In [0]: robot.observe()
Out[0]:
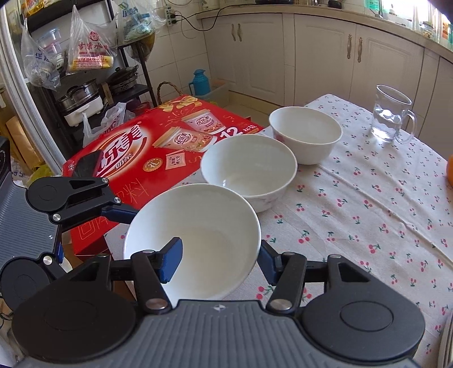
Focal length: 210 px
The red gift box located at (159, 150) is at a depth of 417 mm.
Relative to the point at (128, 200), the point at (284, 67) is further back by 806 mm.
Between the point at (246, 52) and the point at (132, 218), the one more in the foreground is the point at (132, 218).
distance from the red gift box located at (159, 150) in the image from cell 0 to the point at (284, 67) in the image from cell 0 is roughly 1161 mm
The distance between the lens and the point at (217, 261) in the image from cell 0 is 163 mm.
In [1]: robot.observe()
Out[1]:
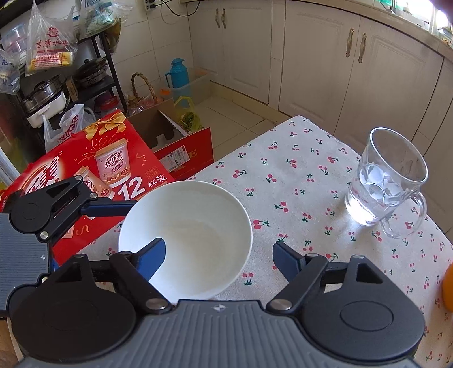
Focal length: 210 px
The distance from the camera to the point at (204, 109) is 1423 mm.
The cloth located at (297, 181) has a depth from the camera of 259 mm.
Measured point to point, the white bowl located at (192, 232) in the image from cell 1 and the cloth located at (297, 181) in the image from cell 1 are 157 mm apart.
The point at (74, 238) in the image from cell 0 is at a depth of 286 mm.
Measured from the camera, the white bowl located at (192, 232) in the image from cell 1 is 174 mm away.
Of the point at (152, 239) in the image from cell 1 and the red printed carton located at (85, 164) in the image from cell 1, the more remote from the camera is the red printed carton located at (85, 164) in the image from cell 1.
